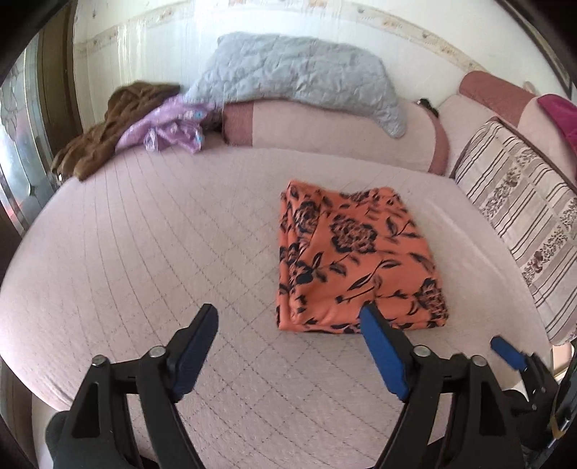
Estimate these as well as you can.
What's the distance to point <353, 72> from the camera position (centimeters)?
45.2

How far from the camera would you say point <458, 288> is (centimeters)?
29.2

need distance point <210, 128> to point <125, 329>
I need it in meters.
0.561

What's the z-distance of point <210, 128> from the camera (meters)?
0.551

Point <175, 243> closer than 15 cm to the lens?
no

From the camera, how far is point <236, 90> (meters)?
0.471

